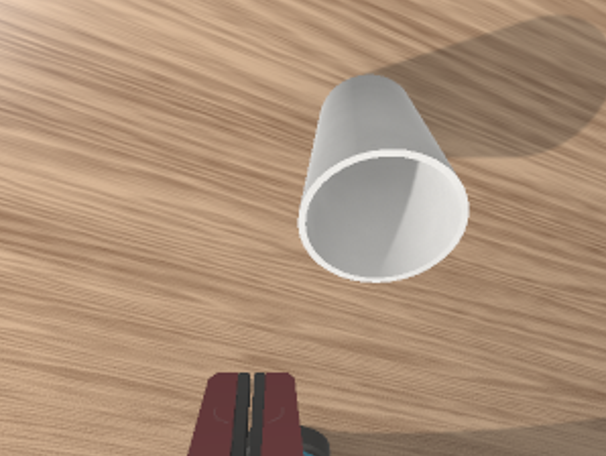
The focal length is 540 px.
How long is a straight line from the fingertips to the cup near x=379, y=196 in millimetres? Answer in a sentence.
The cup near x=379, y=196 is 178mm away.
